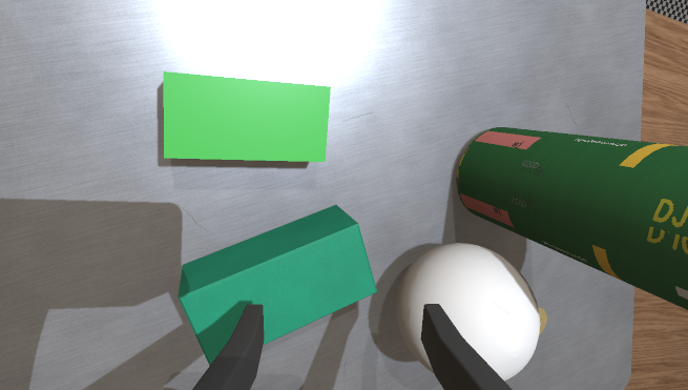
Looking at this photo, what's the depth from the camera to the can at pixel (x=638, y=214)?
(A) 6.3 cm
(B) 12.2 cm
(B) 12.2 cm

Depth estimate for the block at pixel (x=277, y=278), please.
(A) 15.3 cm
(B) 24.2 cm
(A) 15.3 cm

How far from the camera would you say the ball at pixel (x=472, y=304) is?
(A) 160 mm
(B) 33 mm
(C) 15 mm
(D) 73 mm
(A) 160 mm

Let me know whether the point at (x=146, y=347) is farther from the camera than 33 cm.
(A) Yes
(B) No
(B) No

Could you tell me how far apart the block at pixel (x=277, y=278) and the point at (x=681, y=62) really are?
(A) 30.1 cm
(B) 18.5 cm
(A) 30.1 cm

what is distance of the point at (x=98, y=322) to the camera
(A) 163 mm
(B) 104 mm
(A) 163 mm

